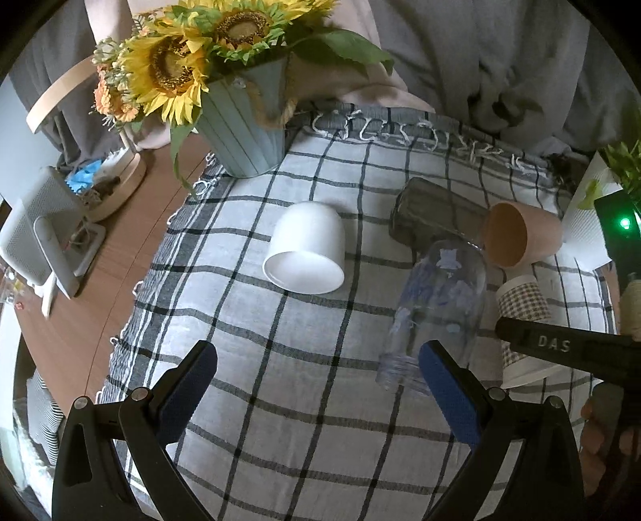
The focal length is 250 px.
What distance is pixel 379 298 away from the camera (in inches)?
8.82

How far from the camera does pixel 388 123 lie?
1.074 ft

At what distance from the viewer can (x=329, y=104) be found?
0.34 m

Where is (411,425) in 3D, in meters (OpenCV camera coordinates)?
(0.079, 0.129, 0.166)

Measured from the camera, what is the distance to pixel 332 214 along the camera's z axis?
20.8 cm

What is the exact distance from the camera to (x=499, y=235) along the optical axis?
0.22m

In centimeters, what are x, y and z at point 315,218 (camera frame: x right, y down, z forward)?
(-0.1, -4.3, 19.6)

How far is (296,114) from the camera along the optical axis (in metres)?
0.34

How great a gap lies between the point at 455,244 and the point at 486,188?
21.0cm

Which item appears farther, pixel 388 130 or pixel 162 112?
pixel 388 130

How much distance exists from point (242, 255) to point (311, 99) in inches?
11.40

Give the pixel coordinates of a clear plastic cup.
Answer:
(437, 309)

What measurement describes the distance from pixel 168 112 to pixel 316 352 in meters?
0.25

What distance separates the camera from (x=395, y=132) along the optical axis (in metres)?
0.33

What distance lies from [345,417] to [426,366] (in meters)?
0.11

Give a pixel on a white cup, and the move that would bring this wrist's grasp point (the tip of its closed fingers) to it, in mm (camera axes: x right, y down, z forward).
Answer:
(307,251), offset (-7, -50, 49)

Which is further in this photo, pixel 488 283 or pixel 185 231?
pixel 185 231

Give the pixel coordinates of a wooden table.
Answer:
(80,305)

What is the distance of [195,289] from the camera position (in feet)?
0.79

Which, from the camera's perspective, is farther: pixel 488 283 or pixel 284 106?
pixel 284 106
